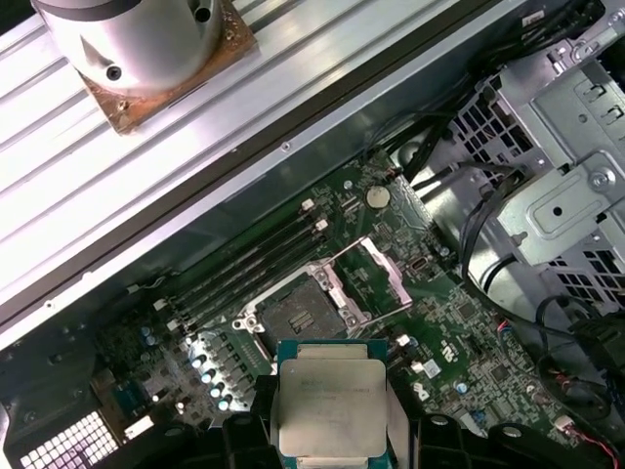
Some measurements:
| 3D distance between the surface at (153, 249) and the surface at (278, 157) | 76 mm |
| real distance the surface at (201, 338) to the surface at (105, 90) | 244 mm |
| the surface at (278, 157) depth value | 188 mm |
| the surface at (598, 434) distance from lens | 306 mm |
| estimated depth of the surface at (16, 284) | 353 mm |
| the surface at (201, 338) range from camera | 329 mm |
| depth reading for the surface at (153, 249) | 191 mm |
